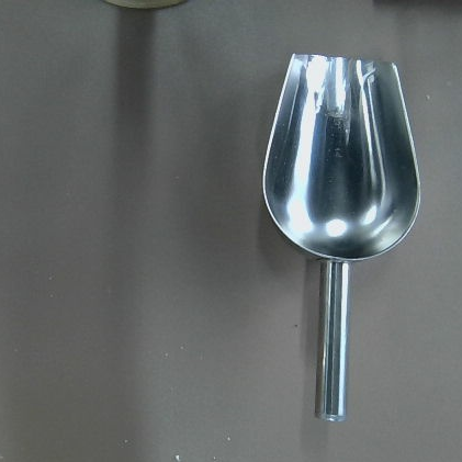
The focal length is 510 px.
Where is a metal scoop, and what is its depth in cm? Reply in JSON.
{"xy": [341, 192], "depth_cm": 32.5}
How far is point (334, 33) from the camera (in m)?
0.349
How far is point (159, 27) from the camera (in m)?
0.347
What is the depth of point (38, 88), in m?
0.345
